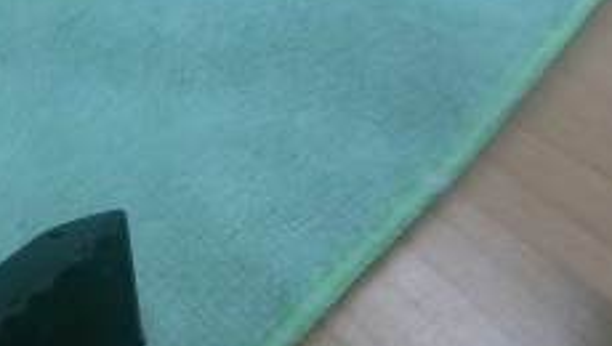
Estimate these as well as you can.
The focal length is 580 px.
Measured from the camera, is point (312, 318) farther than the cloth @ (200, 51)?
no
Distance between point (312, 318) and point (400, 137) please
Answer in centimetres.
The distance is about 4.5 centimetres.
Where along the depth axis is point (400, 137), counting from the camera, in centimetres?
About 12.9 centimetres from the camera.
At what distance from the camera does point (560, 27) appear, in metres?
Point (560, 27) sits about 0.141 metres away.
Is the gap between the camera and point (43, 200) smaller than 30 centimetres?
yes
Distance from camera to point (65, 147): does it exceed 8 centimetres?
yes
